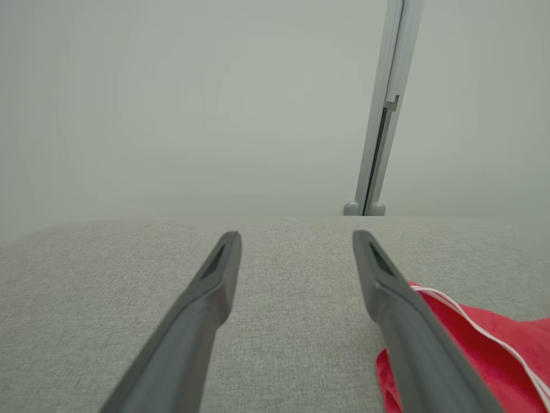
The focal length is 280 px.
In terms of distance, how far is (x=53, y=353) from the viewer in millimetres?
206

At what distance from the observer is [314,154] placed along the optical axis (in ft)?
2.235

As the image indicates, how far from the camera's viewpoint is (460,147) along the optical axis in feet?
2.168

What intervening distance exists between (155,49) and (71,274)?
48.4 cm

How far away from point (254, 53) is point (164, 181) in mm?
363

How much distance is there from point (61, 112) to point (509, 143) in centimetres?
105.8

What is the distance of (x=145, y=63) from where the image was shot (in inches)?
23.55

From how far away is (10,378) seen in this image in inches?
7.46

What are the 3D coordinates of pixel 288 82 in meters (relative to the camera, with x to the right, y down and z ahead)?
(0.031, -0.267, 0.611)

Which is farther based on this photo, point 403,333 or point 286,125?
point 286,125

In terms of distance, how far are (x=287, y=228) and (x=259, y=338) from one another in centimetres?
17.4

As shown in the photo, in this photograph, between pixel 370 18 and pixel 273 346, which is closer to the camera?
pixel 273 346

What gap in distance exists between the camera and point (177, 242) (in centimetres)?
33.9

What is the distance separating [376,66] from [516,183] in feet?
1.694

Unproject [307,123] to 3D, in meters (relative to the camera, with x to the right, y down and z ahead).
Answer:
(0.076, -0.191, 0.649)

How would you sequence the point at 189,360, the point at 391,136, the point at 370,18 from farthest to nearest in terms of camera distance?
1. the point at 391,136
2. the point at 370,18
3. the point at 189,360

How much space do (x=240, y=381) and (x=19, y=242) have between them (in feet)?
1.190

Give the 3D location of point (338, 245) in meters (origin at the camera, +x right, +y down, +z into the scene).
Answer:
(0.076, 0.047, 0.325)

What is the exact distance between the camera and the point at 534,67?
0.572 metres

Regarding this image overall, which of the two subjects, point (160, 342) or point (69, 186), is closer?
point (160, 342)

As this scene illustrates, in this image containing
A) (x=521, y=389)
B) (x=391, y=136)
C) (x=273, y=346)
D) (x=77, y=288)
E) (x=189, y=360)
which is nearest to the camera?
(x=189, y=360)

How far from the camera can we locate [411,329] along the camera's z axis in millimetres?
63

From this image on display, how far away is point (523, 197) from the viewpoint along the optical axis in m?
0.716
